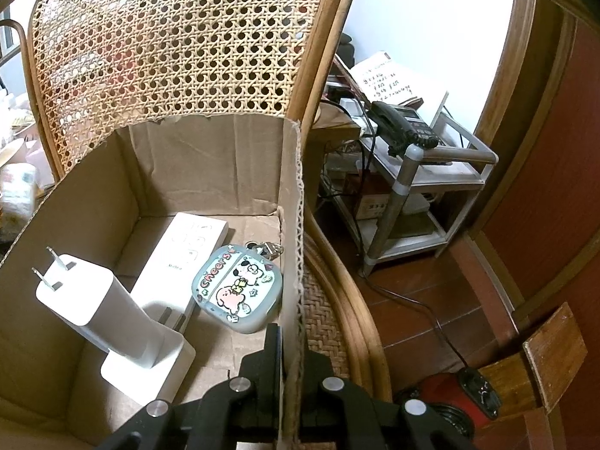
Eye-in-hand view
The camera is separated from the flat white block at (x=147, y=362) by 134mm.
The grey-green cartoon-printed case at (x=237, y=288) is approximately 63mm in width.
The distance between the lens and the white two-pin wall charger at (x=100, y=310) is 91mm.
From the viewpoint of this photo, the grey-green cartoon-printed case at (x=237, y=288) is 176mm away.
